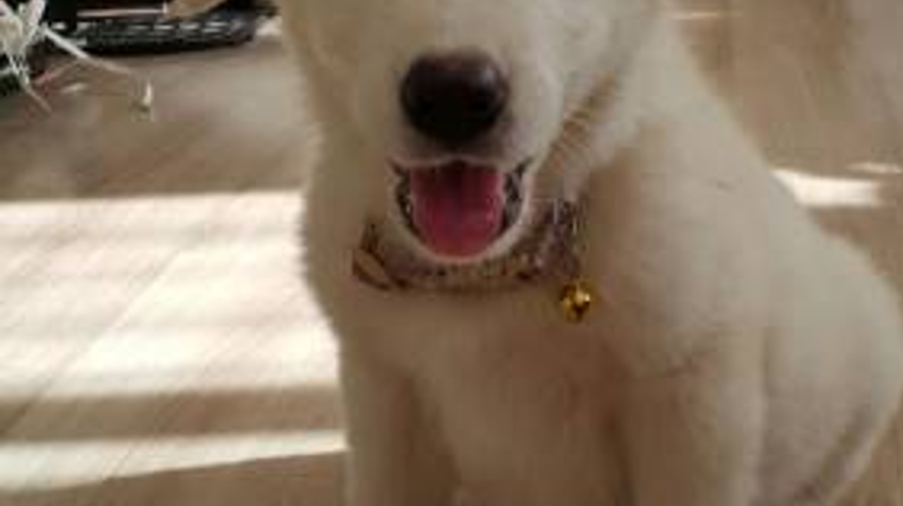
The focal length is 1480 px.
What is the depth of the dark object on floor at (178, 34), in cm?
310.2
